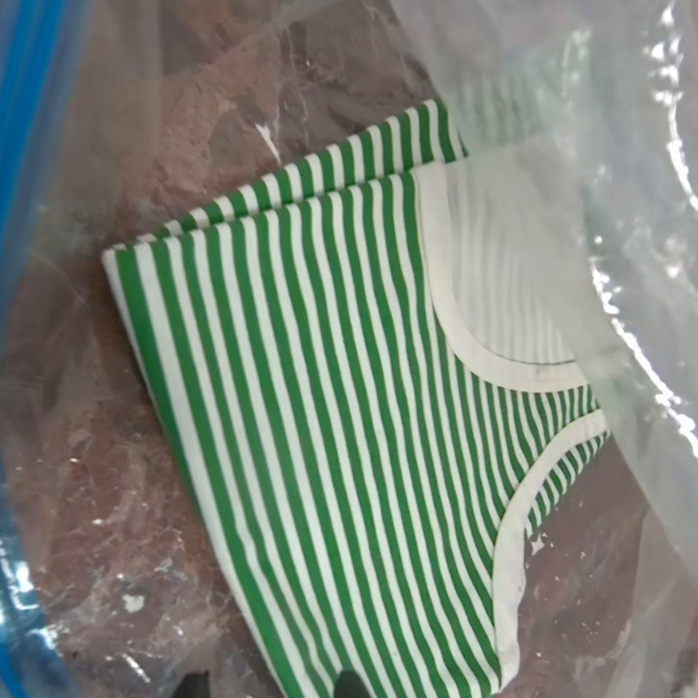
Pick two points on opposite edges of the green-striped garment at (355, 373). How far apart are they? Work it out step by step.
Actual span ≈ 21.1 cm
Edge pixels: (262, 179), (503, 683)
Span in pixels = √((503 - 262)² + (683 - 179)²) = 559 px
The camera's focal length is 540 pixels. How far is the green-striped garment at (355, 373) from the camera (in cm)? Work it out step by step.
Depth = focal length × actual span / span in pixels = 540 × 21.1 / 559 = 20.4 cm
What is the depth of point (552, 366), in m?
0.258
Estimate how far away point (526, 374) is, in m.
0.246
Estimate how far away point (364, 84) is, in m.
0.193
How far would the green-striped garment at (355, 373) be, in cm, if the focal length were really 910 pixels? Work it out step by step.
Depth = focal length × actual span / span in pixels = 910 × 21.1 / 559 = 34.3 cm
